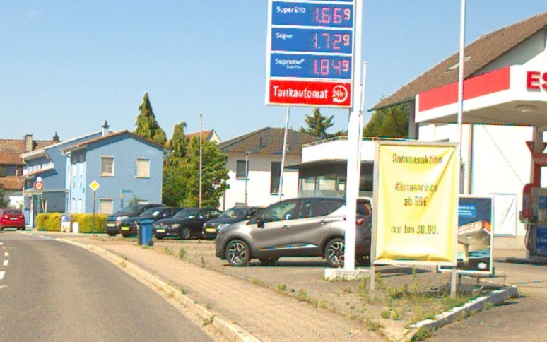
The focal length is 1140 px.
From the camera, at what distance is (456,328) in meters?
14.4

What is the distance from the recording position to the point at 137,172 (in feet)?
257

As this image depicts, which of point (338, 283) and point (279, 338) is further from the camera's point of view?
point (338, 283)

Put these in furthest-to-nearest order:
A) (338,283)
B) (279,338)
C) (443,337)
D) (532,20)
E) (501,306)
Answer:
(532,20) > (338,283) > (501,306) > (443,337) > (279,338)

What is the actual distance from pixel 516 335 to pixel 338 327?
2050mm

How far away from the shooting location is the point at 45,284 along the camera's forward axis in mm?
22037

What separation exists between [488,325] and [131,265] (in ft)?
51.4

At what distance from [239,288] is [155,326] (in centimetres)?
523

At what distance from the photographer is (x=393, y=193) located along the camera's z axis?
56.5ft

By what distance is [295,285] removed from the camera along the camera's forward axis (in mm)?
19330

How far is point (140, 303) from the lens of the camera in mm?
18198

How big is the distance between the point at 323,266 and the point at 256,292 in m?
7.28

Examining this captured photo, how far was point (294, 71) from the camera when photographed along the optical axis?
21806mm

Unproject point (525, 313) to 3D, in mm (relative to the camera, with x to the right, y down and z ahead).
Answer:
(3508, 1912, 16580)

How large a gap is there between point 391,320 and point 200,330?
234 cm

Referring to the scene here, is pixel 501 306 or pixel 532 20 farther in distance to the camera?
pixel 532 20

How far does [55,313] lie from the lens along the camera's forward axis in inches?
632

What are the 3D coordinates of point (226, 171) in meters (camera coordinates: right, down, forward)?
(-2.69, 0.01, 65.23)

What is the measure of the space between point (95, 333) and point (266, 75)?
9279mm

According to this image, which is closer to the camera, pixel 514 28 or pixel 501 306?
pixel 501 306

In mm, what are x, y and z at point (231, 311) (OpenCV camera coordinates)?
(-575, 1822, 15599)

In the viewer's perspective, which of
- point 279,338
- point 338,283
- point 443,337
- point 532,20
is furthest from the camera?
point 532,20

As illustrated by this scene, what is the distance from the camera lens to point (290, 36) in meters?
21.8
